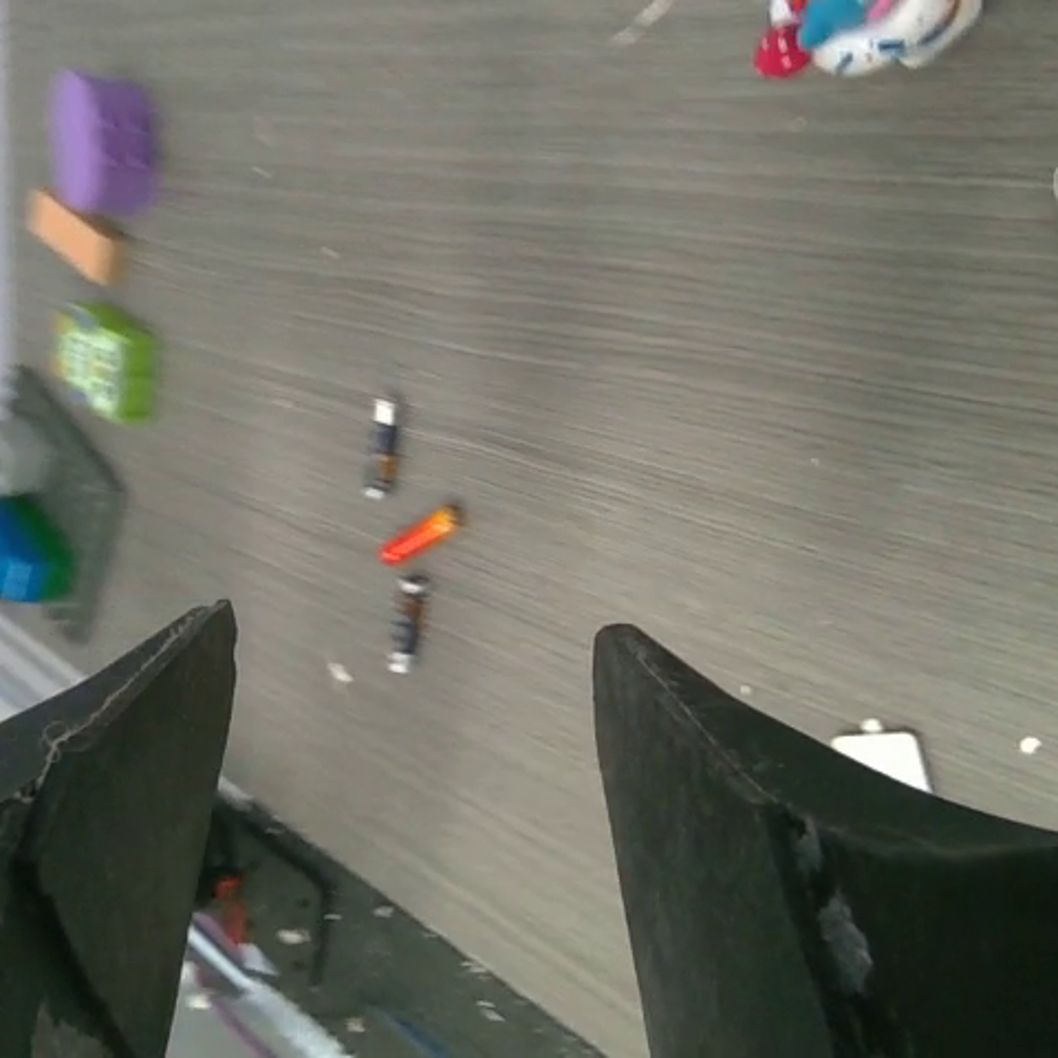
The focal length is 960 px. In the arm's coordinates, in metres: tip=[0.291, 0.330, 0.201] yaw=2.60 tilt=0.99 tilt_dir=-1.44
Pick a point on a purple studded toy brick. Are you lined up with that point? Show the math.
Purple studded toy brick: at (95, 122)
Where the gripper would land if lowered straight down: (845, 515)
Gap right in the picture ≈ -0.338 m
Gap up in the picture ≈ 0.157 m
Picture right, in the arm's axes = (cos(yaw), sin(yaw)) = (cos(2.60), sin(2.60)) = (-0.857, 0.516)
Picture up, in the arm's axes = (-sin(yaw), cos(yaw)) = (-0.516, -0.857)
Move = gap right × picture right + gap up × picture up = -0.338 × (-0.857, 0.516) + 0.157 × (-0.516, -0.857) = (0.209, -0.309) m
Target = tip + move = (0.291, 0.330) + (0.209, -0.309) = (0.500, 0.021) m
Distance to move = √(0.209² + (-0.309)²) = 0.373 m
Lined up (within 0.02 m)? 0.373 ≥ 0.02, so no
